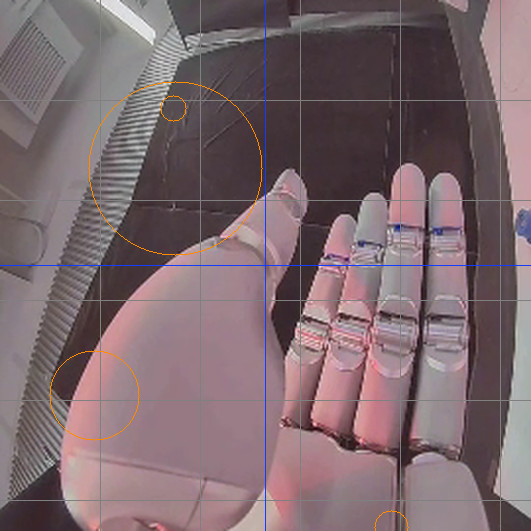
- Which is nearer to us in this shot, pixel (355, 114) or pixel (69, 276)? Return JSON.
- {"result": "pixel (355, 114)"}
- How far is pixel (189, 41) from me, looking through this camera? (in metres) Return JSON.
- {"result_m": 1.352}
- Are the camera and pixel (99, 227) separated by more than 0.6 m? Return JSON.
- {"result": true}
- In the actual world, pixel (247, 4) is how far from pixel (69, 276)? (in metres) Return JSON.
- {"result_m": 1.384}
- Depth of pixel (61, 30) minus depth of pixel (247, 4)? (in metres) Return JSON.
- {"result_m": 0.364}
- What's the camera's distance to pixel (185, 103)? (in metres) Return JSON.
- {"result_m": 1.155}
